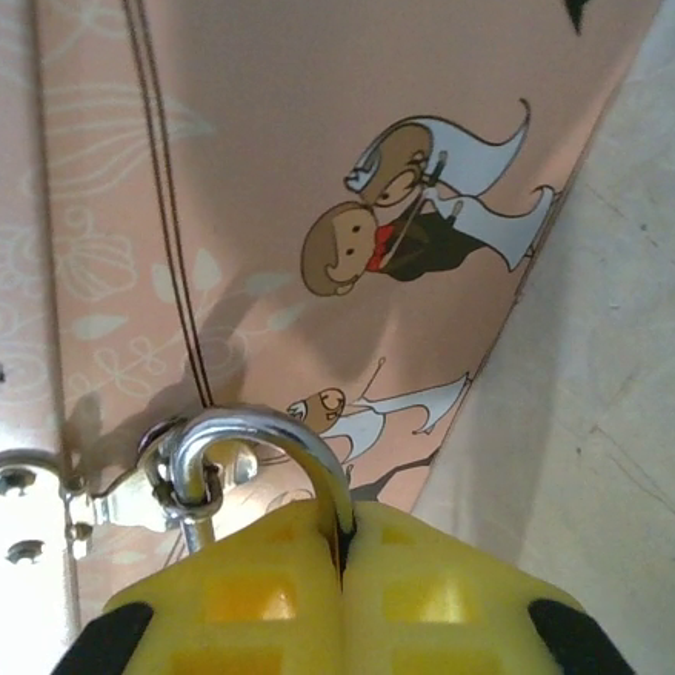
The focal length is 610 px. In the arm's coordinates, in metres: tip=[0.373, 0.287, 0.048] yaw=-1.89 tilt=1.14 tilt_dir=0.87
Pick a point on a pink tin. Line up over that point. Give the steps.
Pink tin: pixel (308, 122)
Going straight down, the gripper lands at: (506, 494)
Offset right in the image ~ 0.020 m, after correcting for the viewing angle (in raw pixels, the point is left of the landing spot)
Offset up in the image ~ 0.057 m
Image right, in the arm's axes = (cos(yaw), sin(yaw)) = (cos(-1.89), sin(-1.89)) = (-0.314, -0.949)
Image up, in the arm's axes = (-sin(yaw), cos(yaw)) = (0.949, -0.314)
Move = offset right * image right + offset up * image up = 0.020 * (-0.314, -0.949) + 0.057 * (0.949, -0.314) = (0.048, -0.037) m
New position = tip + move = (0.373, 0.287) + (0.048, -0.037) = (0.421, 0.250) m
Length of the move = sqrt(0.048**2 + (-0.037)**2) = 0.061 m
Already lined up (within 0.02 m)? 0.061 >= 0.02, so no
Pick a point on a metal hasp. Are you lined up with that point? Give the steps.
Metal hasp: pixel (29, 498)
Going straight down, the gripper lands at: (506, 494)
Offset right in the image ~ -0.004 m
Offset up in the image ~ 0.012 m
Image right, in the arm's axes = (cos(yaw), sin(yaw)) = (cos(-1.89), sin(-1.89)) = (-0.314, -0.949)
Image up, in the arm's axes = (-sin(yaw), cos(yaw)) = (0.949, -0.314)
Move = offset right * image right + offset up * image up = -0.004 * (-0.314, -0.949) + 0.012 * (0.949, -0.314) = (0.013, 0.000) m
New position = tip + move = (0.373, 0.287) + (0.013, 0.000) = (0.386, 0.287) m
Length of the move = sqrt(0.013**2 + 0.000**2) = 0.013 m
Lined up (within 0.02 m)? 0.013 < 0.02, so yes
